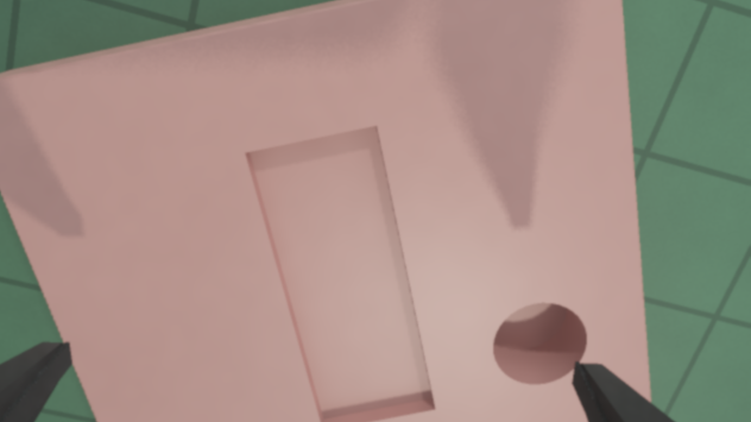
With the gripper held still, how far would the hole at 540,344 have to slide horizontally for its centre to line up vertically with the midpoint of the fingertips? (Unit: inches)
~2.2in
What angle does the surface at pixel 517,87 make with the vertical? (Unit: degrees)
~90 deg
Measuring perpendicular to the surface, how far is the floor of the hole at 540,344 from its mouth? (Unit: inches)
~0.6in
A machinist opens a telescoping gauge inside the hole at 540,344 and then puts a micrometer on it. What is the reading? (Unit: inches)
~0.9in
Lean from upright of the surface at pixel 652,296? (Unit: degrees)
~90 deg
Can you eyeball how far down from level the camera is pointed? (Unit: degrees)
~68 deg
